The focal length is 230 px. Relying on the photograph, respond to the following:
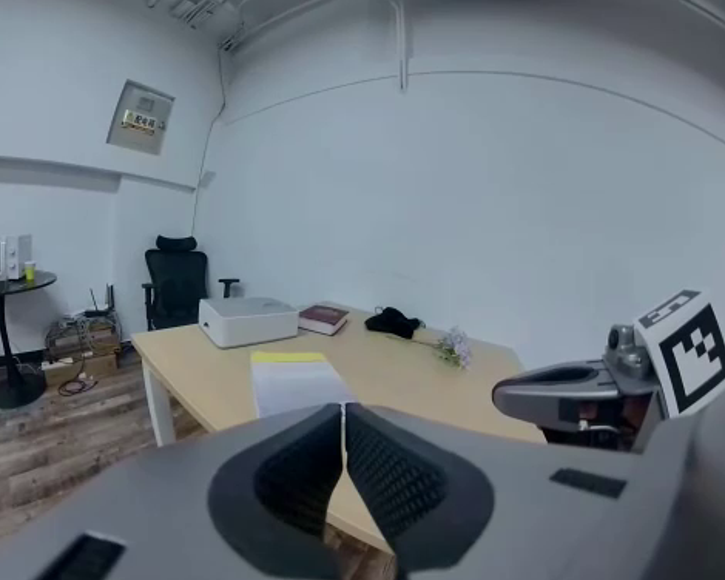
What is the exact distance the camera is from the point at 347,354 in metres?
0.66

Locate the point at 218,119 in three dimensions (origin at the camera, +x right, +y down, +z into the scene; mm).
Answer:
(-1330, -1646, 1678)

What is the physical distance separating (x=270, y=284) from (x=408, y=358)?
3.742 ft

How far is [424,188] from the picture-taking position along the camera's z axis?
43.01 inches

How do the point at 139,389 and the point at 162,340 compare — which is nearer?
the point at 162,340

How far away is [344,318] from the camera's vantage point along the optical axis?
93.9 centimetres

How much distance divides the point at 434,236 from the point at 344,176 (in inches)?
23.90

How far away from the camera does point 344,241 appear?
1.27m

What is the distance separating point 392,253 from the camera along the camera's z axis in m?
1.18

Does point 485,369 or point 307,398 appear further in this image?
point 485,369

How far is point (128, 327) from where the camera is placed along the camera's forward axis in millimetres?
1370

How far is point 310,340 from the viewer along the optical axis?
2.334 feet

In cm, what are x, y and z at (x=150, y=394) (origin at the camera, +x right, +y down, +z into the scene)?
(-56.9, 28.7, 45.2)

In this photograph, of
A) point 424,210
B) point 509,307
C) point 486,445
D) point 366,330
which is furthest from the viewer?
point 424,210

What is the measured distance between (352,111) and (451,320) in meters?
1.30

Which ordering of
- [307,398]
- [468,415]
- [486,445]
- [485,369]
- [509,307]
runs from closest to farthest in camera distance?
[486,445] → [307,398] → [468,415] → [485,369] → [509,307]

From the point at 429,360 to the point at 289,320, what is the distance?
455 millimetres

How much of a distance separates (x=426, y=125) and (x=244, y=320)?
4.058 ft

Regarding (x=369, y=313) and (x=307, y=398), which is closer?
(x=307, y=398)

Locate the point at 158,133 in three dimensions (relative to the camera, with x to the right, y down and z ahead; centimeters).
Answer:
(-162.6, -130.4, 126.7)

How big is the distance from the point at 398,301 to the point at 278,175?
3.800 feet

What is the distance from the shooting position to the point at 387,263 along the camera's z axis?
1.19 m

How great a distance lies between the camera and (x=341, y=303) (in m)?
1.31
